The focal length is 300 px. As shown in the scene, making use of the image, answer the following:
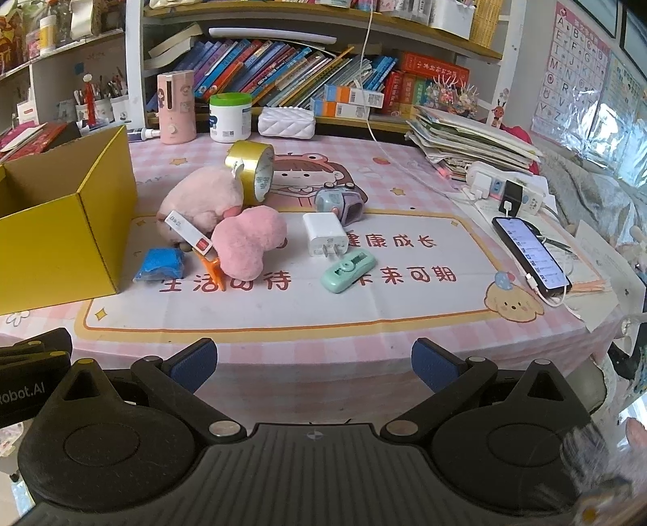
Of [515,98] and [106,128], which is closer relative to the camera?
[106,128]

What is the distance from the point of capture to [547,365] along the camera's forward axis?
0.226 ft

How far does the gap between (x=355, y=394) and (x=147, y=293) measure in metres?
0.223

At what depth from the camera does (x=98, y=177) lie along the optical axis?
228 mm

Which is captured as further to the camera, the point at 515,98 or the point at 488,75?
the point at 515,98

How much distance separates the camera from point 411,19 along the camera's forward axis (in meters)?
0.485

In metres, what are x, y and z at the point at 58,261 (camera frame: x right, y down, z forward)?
(-0.235, -0.006, 0.207)

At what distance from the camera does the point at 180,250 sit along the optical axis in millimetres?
297

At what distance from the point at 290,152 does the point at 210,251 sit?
366 millimetres

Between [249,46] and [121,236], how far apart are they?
0.582 metres

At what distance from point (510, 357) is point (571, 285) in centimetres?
18.1

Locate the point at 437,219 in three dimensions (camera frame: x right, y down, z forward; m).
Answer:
(0.193, -0.076, 0.435)

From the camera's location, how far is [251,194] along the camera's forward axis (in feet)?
1.184

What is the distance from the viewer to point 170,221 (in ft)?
0.861

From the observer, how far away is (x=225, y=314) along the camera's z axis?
26.4cm

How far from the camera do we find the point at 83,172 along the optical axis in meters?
0.332

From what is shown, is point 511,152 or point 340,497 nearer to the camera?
point 340,497

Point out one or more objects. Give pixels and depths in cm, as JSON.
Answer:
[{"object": "pink dispenser", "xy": [176, 107], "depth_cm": 51.7}, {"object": "pink plush toy", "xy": [206, 198], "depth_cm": 28.7}, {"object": "power strip", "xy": [531, 201], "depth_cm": 46.7}, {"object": "orange clip", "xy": [214, 269], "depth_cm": 27.3}, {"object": "white charger", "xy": [324, 235], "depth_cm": 32.2}, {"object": "mint correction tape", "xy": [348, 271], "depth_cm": 30.0}]
